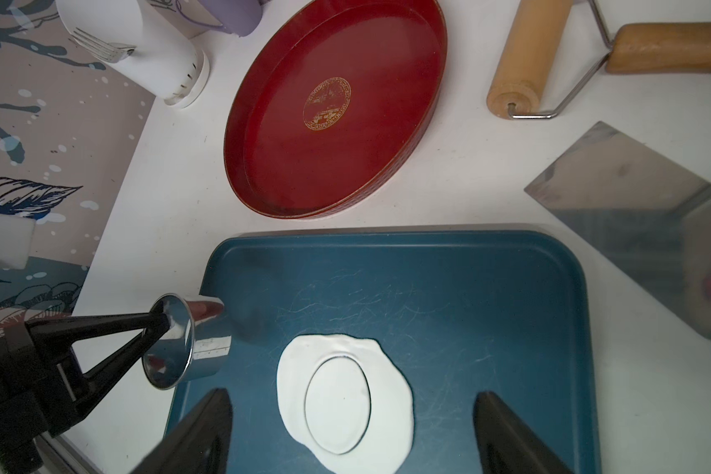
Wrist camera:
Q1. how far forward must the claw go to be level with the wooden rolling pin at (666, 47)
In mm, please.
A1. That'd be 156 mm.

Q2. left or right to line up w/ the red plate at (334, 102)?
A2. Left, I think.

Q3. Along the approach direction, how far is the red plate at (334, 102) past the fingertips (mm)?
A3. 317 mm in the pointing direction.

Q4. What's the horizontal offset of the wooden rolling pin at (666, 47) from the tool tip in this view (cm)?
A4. Best guess: 19.6 cm to the right.

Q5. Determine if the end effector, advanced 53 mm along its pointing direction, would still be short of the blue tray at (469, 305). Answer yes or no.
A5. Yes

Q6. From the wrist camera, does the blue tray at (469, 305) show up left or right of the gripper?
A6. right

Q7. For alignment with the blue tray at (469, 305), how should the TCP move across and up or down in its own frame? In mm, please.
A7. The gripper should go 79 mm to the right and 46 mm down.

